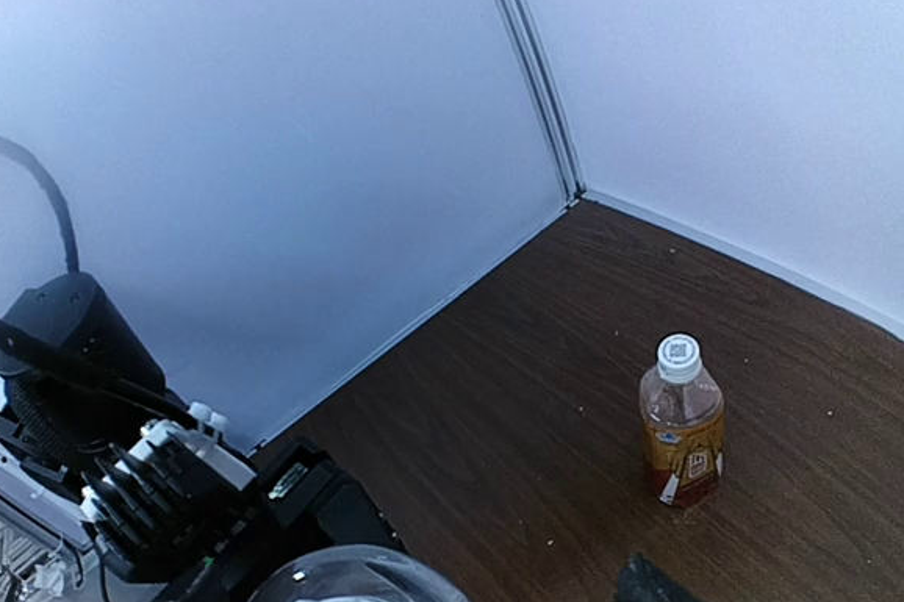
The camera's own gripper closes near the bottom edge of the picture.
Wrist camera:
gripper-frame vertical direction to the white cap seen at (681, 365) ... down
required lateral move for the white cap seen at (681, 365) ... right
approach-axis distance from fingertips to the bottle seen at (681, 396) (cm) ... 22.1
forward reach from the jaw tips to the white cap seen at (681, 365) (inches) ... 8.5
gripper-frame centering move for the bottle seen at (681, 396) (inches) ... right 7.2, down 3.9
